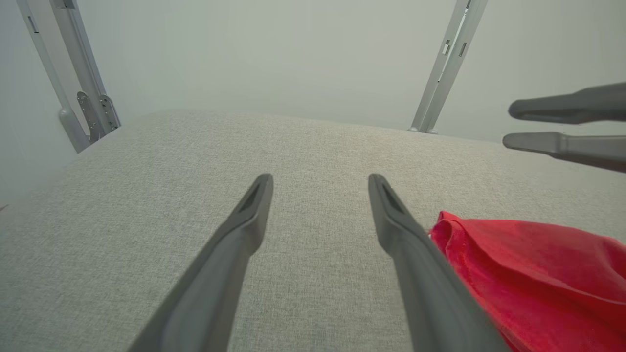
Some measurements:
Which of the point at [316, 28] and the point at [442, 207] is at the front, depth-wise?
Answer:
the point at [442, 207]
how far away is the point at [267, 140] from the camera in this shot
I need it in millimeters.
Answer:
about 347 mm
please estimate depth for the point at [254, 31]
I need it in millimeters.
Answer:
about 620 mm
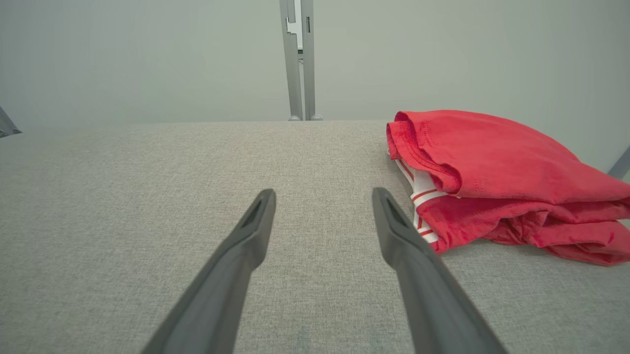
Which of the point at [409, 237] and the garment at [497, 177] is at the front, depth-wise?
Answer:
the point at [409, 237]
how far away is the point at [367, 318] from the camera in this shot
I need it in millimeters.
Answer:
about 173 mm
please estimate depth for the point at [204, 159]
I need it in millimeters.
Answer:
about 329 mm
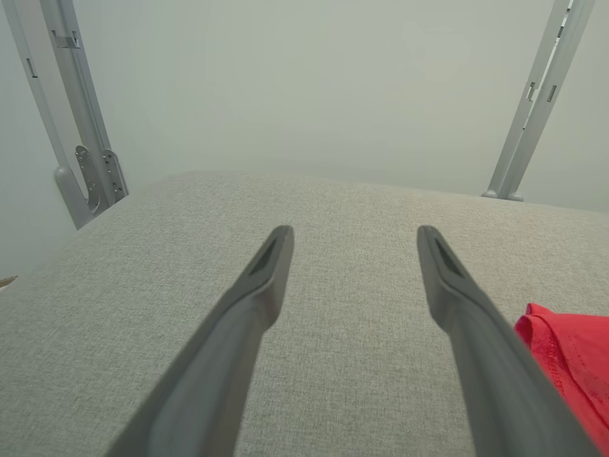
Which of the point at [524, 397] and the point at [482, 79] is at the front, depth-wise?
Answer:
the point at [524, 397]
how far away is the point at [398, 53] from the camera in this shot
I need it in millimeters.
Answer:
about 606 mm
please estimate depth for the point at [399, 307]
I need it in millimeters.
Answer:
about 245 mm
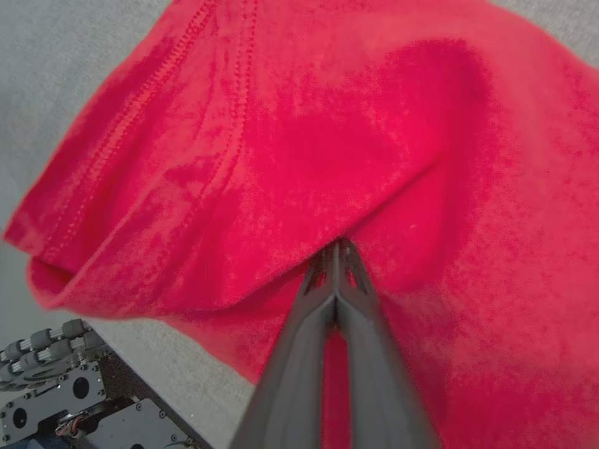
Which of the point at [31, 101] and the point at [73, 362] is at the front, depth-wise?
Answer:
the point at [31, 101]
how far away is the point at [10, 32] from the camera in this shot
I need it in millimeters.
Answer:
about 233 mm
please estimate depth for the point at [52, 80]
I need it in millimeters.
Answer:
about 205 mm
